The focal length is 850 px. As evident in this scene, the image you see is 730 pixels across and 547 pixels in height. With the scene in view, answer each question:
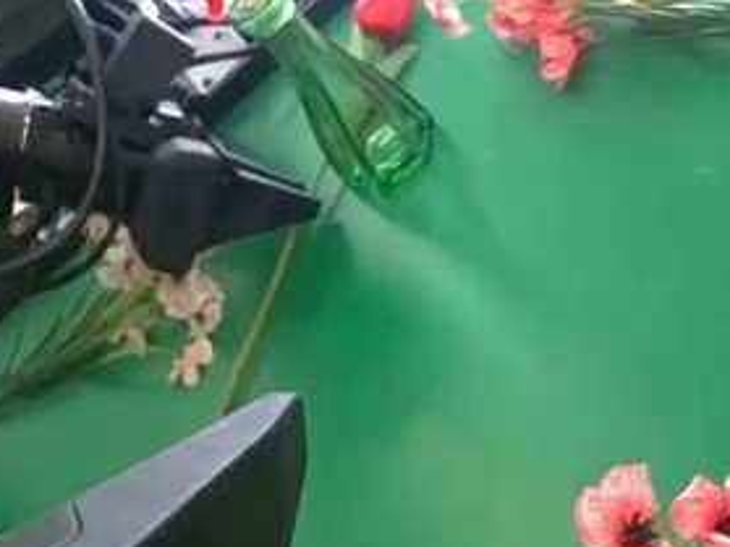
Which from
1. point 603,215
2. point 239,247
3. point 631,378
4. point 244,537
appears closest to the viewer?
point 244,537

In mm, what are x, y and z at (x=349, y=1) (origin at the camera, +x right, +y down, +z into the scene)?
(-9, -209, 672)

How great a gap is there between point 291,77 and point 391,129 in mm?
62

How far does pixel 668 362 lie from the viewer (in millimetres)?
334

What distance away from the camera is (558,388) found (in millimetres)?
360

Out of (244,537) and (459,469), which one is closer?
(244,537)

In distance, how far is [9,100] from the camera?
0.448 metres

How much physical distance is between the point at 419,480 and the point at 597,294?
0.115 m

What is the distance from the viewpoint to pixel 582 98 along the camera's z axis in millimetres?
454

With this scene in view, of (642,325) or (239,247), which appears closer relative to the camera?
(642,325)

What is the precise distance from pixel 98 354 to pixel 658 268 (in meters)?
0.378

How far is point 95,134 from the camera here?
0.462m

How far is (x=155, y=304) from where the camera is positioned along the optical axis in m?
0.565

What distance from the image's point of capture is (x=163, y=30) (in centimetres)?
47.0

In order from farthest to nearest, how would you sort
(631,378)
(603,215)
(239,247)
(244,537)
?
(239,247)
(603,215)
(631,378)
(244,537)

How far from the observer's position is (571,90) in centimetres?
46.3

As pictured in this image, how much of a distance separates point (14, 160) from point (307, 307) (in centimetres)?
16.0

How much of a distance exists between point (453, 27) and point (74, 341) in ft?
1.071

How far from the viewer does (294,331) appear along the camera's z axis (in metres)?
0.487

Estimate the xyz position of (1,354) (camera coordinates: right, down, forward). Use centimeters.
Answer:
(-25.6, 5.9, 66.6)

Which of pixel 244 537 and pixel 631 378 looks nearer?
pixel 244 537

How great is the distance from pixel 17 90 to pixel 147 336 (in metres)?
0.163

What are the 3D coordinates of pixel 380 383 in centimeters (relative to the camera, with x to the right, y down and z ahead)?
(0.9, 5.4, 42.6)
